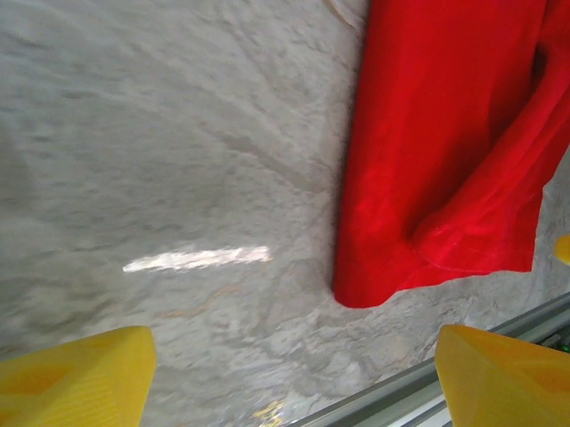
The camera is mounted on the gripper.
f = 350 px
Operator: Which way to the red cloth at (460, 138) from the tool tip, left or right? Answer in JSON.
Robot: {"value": "right"}
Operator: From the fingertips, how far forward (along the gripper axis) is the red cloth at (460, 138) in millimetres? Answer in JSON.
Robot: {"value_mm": 101}
